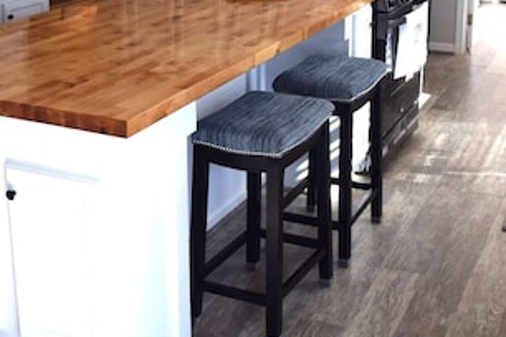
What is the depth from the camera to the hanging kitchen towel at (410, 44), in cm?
452.3
